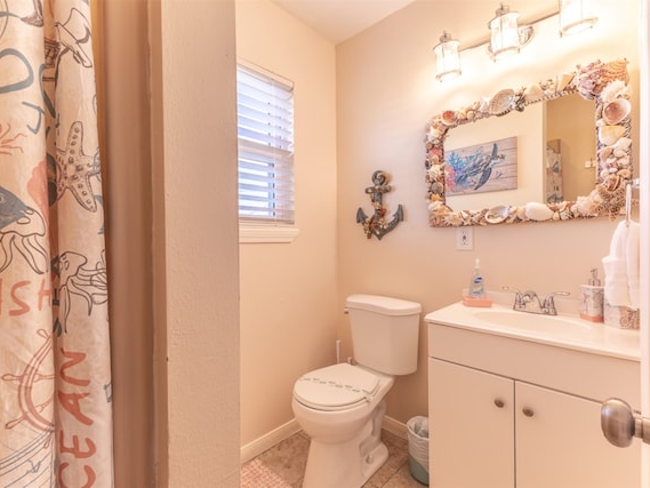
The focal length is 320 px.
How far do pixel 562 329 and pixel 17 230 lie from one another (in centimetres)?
158

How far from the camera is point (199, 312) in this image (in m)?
0.48

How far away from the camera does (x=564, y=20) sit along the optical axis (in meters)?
1.24

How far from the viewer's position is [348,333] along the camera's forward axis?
2.09 m

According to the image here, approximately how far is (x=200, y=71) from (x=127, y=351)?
0.43 metres

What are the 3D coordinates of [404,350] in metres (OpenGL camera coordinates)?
(0.42, -0.56, -1.68)

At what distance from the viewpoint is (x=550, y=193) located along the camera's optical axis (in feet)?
4.45

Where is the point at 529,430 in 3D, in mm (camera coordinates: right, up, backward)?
(700, -638, -1087)

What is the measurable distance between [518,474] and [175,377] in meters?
1.27

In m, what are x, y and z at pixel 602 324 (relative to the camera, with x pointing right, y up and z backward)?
(1.05, -0.30, -1.20)

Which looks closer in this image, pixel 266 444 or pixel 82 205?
pixel 82 205

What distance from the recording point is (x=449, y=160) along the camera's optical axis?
1.65 meters

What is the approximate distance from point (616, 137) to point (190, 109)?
4.90 feet

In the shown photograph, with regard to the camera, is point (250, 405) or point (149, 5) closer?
point (149, 5)

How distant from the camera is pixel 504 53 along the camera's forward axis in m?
1.39

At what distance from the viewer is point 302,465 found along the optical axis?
1.64 metres

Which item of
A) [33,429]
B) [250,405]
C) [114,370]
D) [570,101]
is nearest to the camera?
[33,429]

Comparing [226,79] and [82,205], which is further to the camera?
[226,79]

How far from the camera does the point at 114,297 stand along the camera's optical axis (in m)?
0.45

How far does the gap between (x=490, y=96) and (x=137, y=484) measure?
1813 millimetres

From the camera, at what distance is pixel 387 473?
5.17ft

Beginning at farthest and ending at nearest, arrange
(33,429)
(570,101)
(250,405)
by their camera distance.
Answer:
1. (250,405)
2. (570,101)
3. (33,429)

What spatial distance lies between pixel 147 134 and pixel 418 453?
5.61ft
